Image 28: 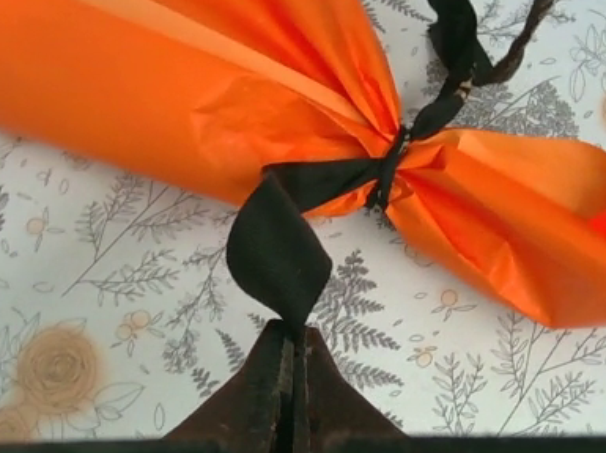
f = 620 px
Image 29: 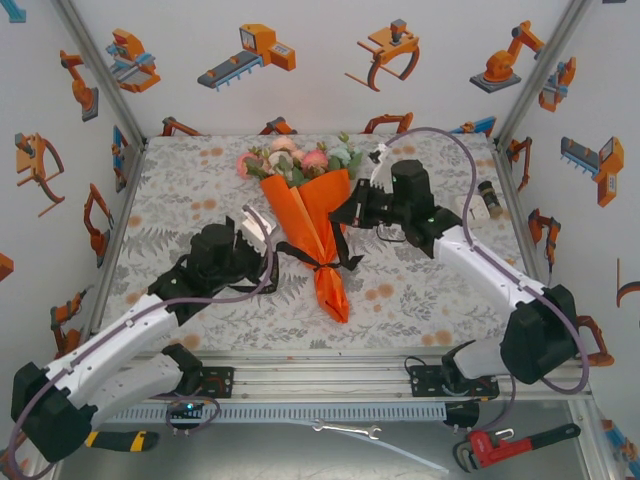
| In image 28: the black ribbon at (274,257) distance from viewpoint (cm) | 13 |
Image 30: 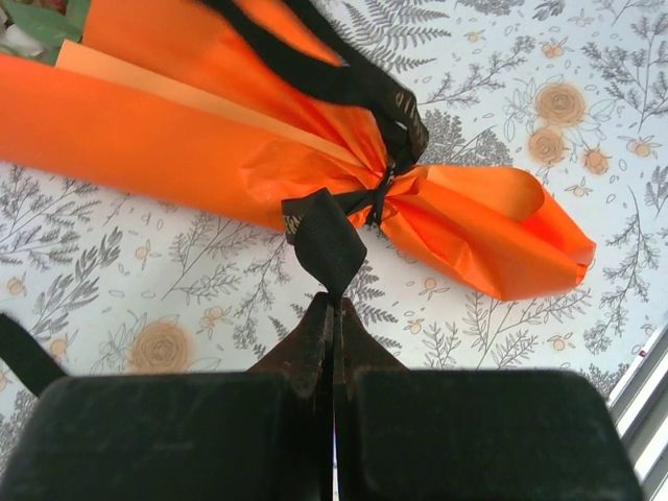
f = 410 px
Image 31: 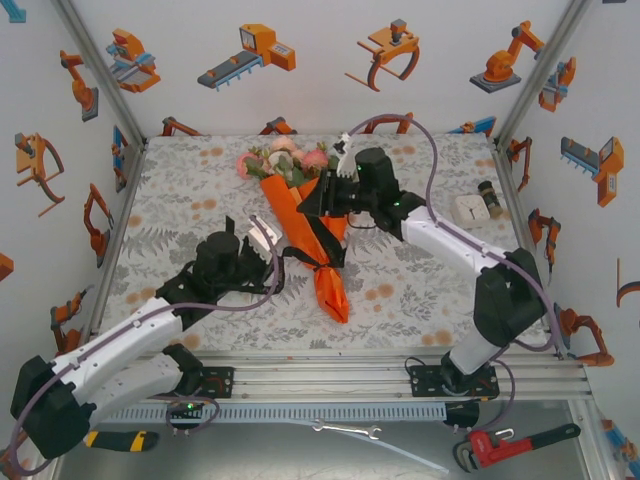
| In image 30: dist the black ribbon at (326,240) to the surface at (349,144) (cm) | 17 |
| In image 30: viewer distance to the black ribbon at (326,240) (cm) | 14 |
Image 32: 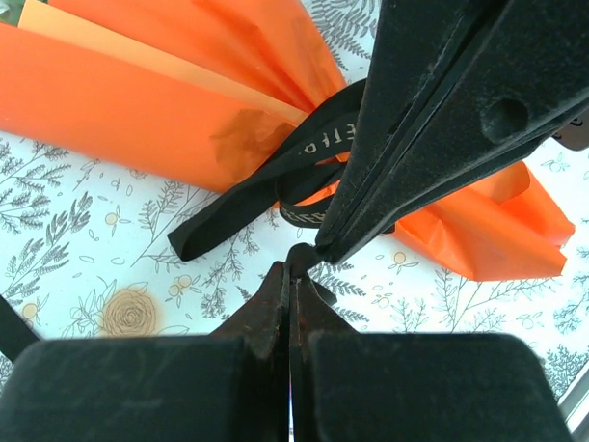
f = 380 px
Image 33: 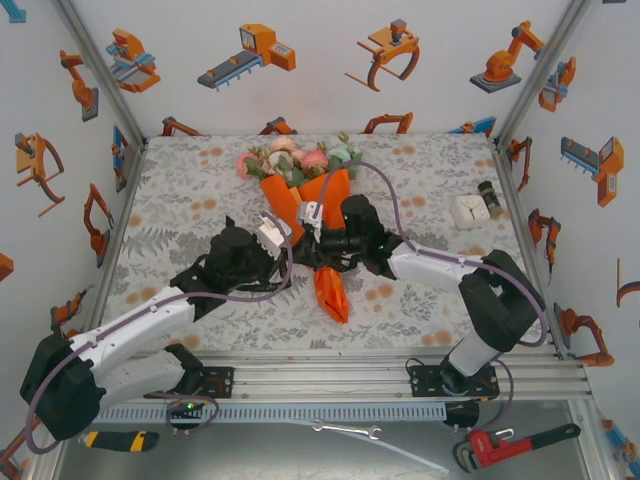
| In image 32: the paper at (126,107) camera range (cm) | 24 |
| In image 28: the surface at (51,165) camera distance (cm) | 33 |
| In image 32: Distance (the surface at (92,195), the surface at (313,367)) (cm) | 31 |
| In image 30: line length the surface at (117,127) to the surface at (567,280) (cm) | 29 |
